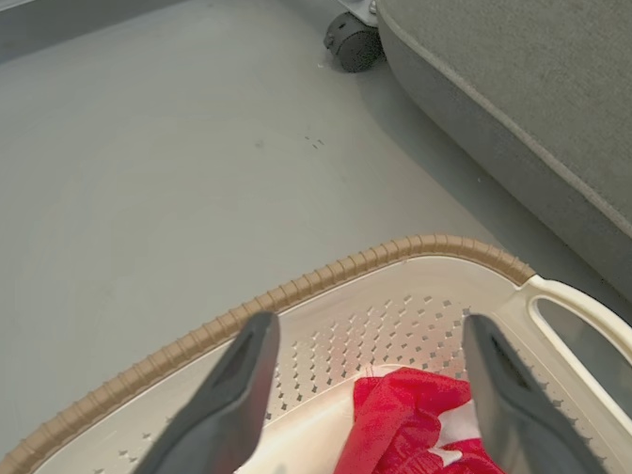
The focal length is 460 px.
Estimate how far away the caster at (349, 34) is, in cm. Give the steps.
True span ≈ 6.4 cm
Endpoints: (340, 14), (366, 70)
Span in the image = √((366 − 340)² + (70 − 14)²) = 62 px
Distance = focal length × true span ÷ span in the image = 460 × 6.4 ÷ 62 = 47.5 cm
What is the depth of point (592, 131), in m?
0.308
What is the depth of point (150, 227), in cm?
42.0
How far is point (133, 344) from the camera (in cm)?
36.3
